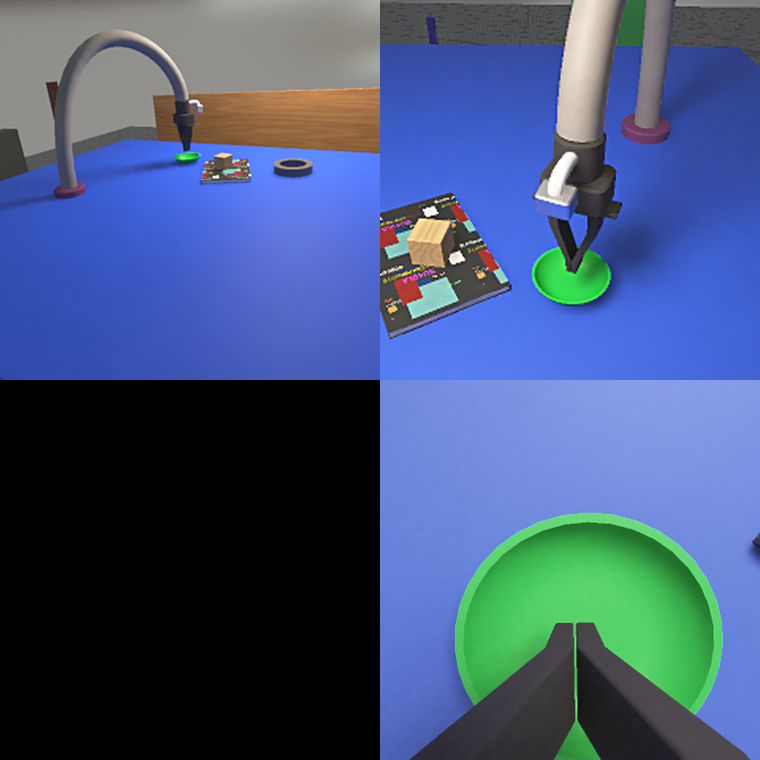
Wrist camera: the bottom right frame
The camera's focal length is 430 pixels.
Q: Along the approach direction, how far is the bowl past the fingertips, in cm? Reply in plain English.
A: The approach-axis offset between the TCP and the bowl is 3.6 centimeters.
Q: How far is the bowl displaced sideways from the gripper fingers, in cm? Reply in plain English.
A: The sideways correction needed to align the end effector with the bowl is 1.0 centimeters right.
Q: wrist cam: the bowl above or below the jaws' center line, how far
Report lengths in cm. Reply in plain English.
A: In the wrist view, the vertical jog that puts the tool tip in line with the bowl is 1.2 centimeters up.
